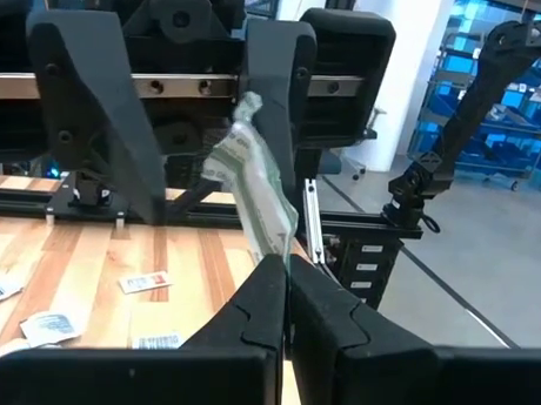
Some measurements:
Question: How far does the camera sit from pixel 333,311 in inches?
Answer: 2.8

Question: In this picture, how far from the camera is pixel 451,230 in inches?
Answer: 128.3

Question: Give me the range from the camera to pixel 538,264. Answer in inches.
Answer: 113.5

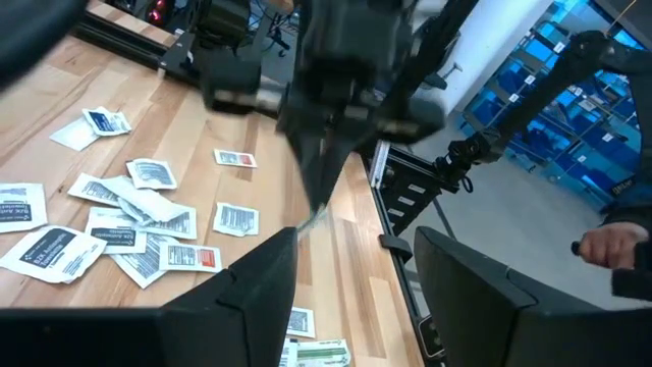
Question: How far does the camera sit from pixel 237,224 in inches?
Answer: 15.8

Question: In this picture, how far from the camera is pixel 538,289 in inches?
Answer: 2.5

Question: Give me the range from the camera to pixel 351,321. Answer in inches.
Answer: 14.9

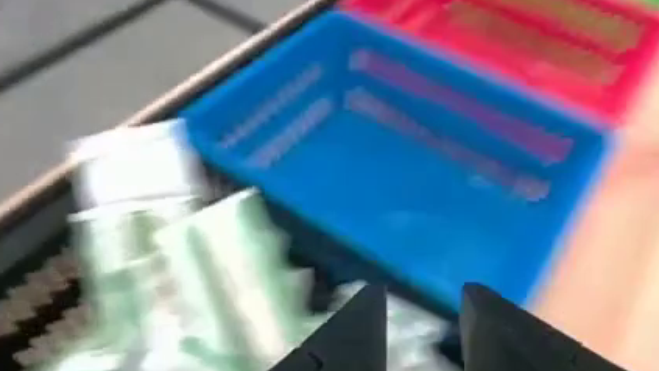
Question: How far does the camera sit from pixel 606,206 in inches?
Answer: 9.9

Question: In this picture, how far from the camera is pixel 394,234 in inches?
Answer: 9.4

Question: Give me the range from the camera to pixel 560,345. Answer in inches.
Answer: 2.8

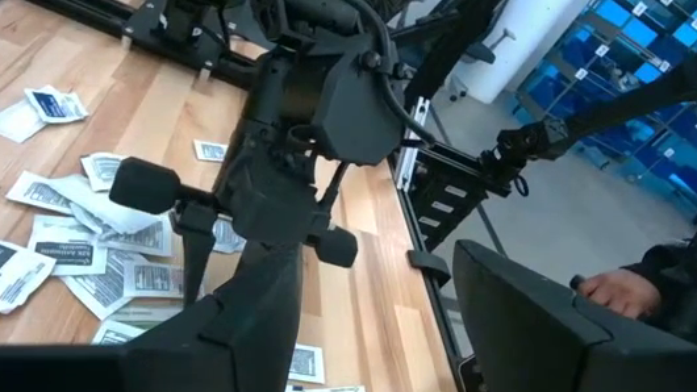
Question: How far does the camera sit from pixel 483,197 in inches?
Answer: 31.5

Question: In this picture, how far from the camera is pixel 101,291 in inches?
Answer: 12.0

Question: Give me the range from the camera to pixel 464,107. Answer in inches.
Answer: 152.8

